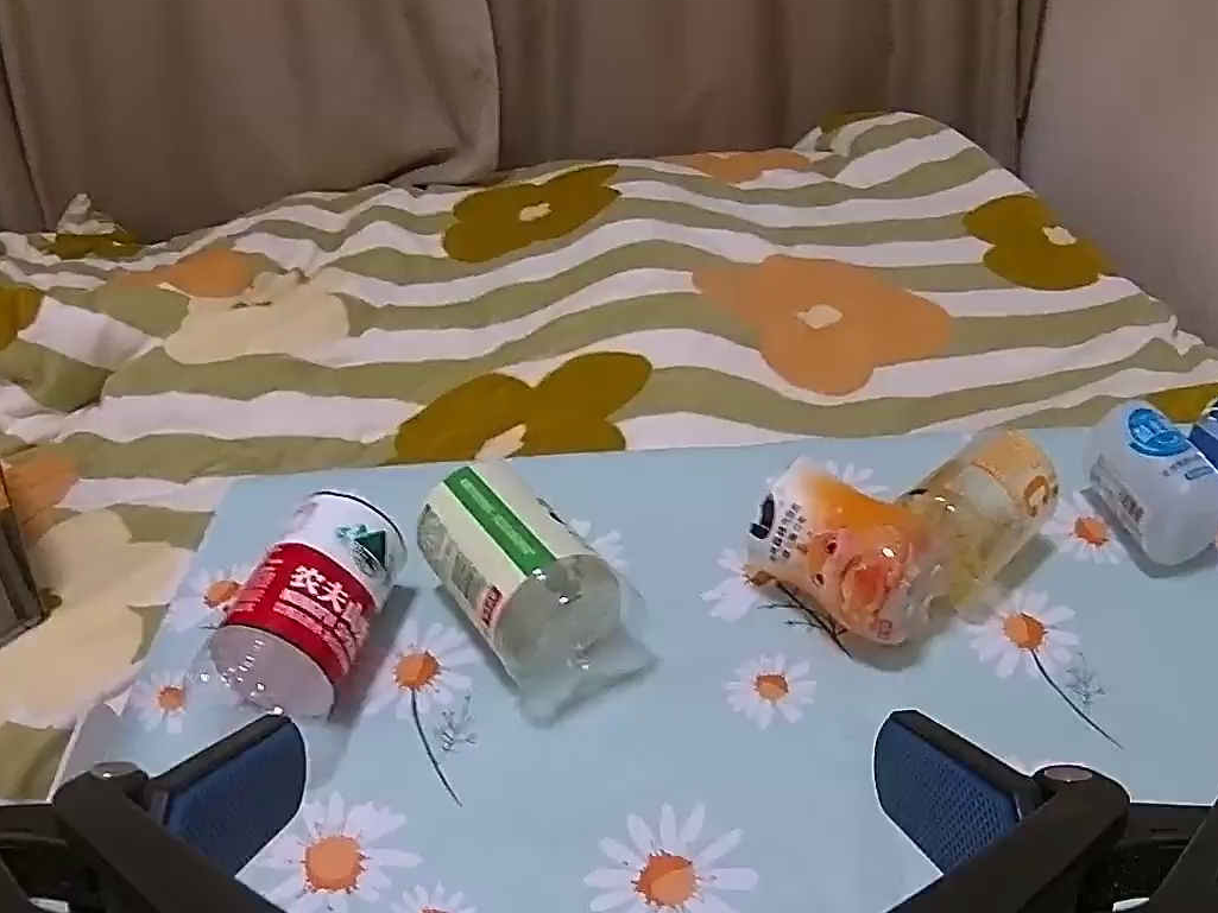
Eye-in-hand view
Operator: Seen from the camera, in which direction would pushing the white cup located at (x=1157, y=500) sideways first bring it nearer to the green-label cup located at (x=519, y=571): right or left?
Robot: Left.
Operator: If the green-label cup located at (x=519, y=571) were pushed straight toward the yellow cup located at (x=995, y=518), which way would it move from the camera's view, left or right?
Robot: Right.
Operator: Tap the red-label cup located at (x=305, y=607) on its side nearest the yellow cup located at (x=995, y=518). Does it scoot right or left as the camera sees it?
Robot: Left.
Operator: If the red-label cup located at (x=305, y=607) drifted to the right in the image, would it gain clearance from the white cup located at (x=1157, y=500)?
Robot: No.
